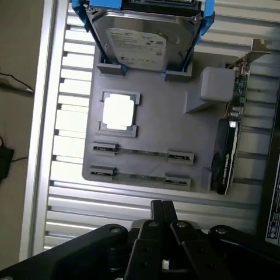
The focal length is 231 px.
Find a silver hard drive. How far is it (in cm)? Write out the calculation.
Position in the image: (142, 43)
Endpoints: (98, 35), (190, 46)
Apparent span = √((190 − 98)² + (46 − 35)²) = 93 px
Real span ≈ 9.6 cm
Depth = focal length × real span / apparent span = 231 × 9.6 / 93 = 23.8 cm
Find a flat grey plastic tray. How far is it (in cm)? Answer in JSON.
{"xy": [157, 125], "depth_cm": 33.9}
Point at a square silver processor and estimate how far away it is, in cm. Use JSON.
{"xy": [118, 110], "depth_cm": 32.7}
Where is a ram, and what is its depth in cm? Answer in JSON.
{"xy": [136, 175], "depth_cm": 34.4}
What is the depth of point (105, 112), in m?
0.326
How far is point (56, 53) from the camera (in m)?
0.347
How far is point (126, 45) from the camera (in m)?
0.251
